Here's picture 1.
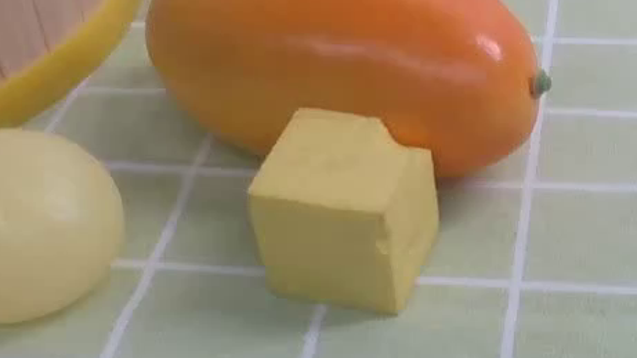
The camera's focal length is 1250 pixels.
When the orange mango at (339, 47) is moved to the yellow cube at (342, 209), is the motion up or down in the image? down
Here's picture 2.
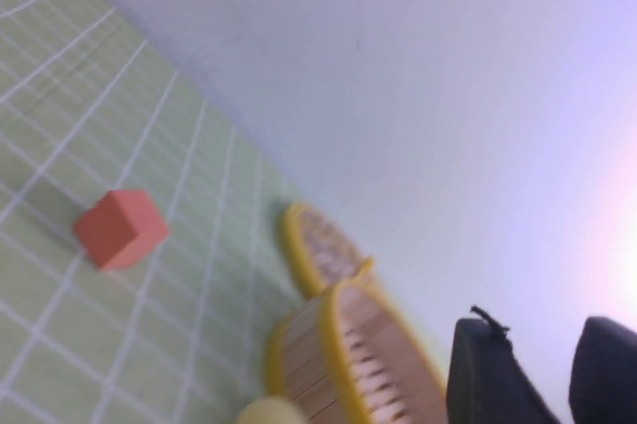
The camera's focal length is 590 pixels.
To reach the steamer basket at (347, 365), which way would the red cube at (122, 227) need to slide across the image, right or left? right
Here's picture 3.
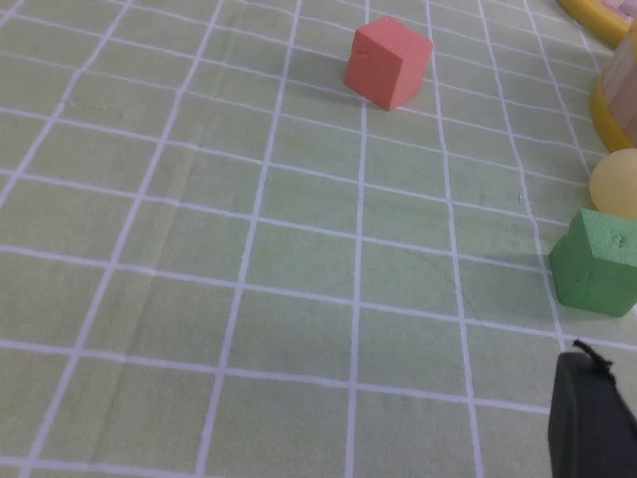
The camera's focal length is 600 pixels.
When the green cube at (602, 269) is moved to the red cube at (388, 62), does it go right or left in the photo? left
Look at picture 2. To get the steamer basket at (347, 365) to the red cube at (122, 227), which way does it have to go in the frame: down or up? up
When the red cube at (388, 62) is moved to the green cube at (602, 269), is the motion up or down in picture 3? down
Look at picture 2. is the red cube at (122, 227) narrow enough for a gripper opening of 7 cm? yes
